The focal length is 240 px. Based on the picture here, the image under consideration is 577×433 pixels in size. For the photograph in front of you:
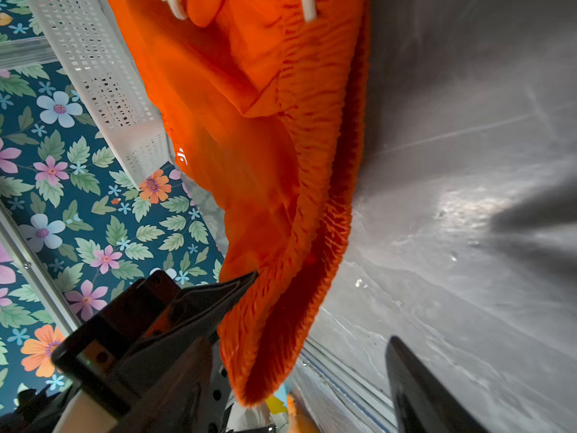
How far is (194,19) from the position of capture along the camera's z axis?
144 mm

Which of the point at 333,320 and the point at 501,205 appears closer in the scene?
the point at 501,205

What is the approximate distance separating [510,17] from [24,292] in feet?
3.004

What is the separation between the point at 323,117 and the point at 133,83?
21.32 inches

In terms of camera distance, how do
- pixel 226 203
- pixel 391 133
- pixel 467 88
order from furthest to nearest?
pixel 226 203, pixel 391 133, pixel 467 88

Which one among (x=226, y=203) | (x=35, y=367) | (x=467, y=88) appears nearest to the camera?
(x=467, y=88)

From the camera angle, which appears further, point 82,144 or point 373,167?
point 82,144

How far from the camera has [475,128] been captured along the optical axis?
0.250 feet

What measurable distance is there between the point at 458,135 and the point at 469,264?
0.052 meters

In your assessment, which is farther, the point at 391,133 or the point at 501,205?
the point at 391,133

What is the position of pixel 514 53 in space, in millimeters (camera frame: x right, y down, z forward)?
(60, -40, 61)

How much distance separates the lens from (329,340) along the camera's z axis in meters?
0.289

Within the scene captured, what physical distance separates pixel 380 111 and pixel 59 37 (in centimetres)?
58.6

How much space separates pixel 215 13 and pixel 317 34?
0.091 m

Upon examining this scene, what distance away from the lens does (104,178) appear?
68.9 centimetres

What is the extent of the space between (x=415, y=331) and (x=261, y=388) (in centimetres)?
9.7

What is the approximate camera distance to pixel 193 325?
134 mm

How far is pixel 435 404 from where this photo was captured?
65mm

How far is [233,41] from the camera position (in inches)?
5.55

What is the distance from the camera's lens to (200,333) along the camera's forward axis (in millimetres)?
133

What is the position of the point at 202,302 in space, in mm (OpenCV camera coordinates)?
(-58, 54, 167)

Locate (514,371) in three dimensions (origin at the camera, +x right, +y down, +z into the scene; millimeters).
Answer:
(101, 65, 107)

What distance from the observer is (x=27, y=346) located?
0.614m
